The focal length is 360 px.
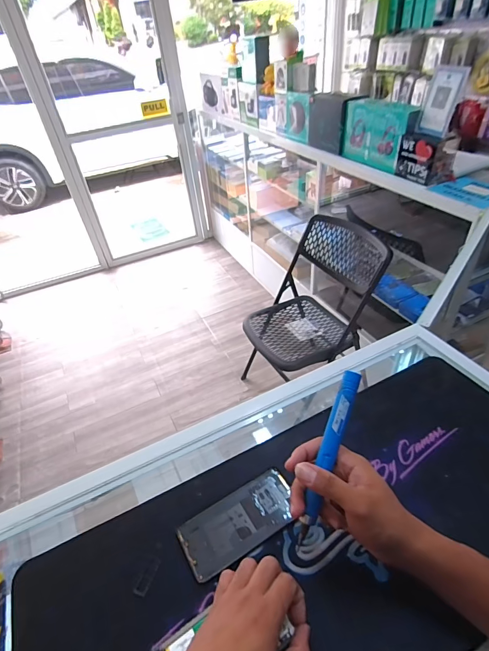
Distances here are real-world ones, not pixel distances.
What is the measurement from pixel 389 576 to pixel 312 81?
6.140 feet

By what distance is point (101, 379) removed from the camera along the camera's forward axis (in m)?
2.013

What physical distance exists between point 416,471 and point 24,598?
0.496 metres

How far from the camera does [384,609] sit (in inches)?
14.26

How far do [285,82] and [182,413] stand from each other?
168.3 centimetres

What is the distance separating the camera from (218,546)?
41.9 centimetres

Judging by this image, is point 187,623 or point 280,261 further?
point 280,261

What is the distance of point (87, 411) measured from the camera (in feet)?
6.107

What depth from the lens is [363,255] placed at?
4.919 feet

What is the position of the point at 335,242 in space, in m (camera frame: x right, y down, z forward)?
(0.393, -0.356, 1.569)

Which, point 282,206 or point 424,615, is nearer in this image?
point 424,615

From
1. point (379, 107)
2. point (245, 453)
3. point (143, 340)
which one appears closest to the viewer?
point (245, 453)

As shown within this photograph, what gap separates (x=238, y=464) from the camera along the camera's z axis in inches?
20.21

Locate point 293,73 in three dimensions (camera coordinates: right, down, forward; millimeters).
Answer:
(224, -1162, 1697)

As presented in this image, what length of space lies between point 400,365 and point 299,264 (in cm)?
141.2

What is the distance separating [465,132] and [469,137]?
0.038 meters

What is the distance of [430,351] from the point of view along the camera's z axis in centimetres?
64.4

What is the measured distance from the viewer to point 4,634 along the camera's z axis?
37.2cm

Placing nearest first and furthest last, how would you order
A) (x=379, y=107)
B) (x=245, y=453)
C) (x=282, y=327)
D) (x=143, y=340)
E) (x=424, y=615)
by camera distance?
(x=424, y=615), (x=245, y=453), (x=379, y=107), (x=282, y=327), (x=143, y=340)

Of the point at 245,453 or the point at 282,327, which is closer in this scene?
the point at 245,453

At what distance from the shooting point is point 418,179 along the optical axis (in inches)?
48.70

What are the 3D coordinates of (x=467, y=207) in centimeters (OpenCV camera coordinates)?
(66.3, -35.0, 109.2)

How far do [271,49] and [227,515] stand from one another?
7.005 feet
